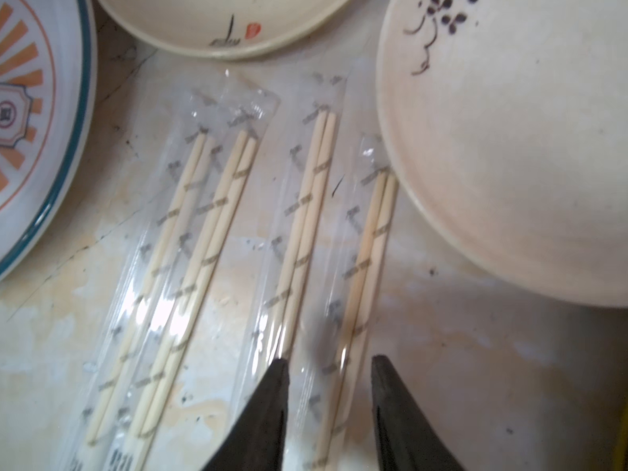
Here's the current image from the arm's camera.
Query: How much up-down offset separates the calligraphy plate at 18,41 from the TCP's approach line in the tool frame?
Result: up by 106 millimetres
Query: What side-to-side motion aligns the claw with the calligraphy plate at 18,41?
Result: left by 155 millimetres
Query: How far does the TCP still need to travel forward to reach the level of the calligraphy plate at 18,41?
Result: approximately 93 millimetres
